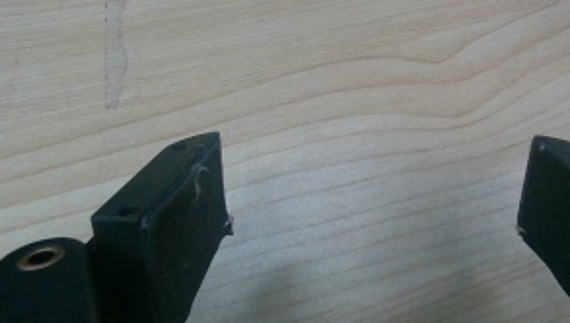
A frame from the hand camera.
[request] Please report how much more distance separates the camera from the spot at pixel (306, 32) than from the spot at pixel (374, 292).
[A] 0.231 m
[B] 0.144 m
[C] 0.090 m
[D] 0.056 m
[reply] D
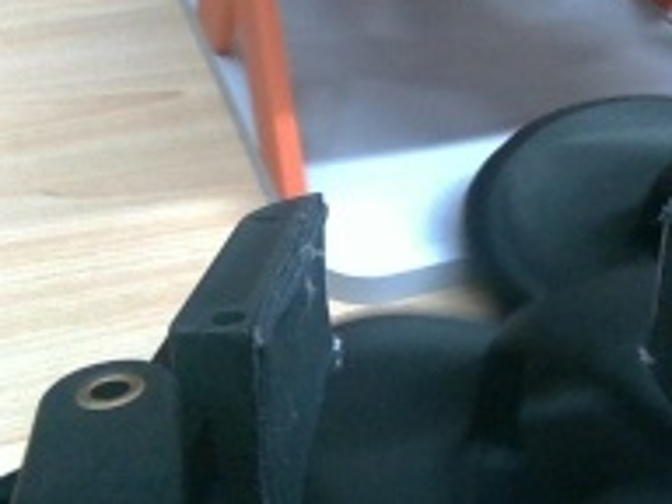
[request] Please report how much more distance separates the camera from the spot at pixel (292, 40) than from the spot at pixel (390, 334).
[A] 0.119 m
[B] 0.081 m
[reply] A
